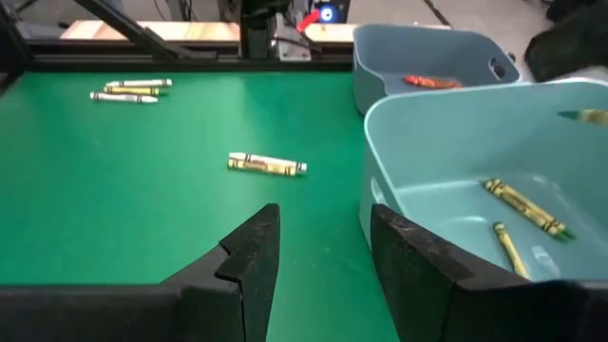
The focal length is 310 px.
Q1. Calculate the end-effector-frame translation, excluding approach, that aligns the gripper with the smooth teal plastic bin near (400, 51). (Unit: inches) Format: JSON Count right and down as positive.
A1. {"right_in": 5.4, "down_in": -2.3}

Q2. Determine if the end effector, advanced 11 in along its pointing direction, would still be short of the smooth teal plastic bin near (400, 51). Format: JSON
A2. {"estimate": true}

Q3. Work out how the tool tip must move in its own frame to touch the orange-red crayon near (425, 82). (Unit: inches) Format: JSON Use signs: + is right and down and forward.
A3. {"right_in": 7.1, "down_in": -0.5, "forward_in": 15.8}

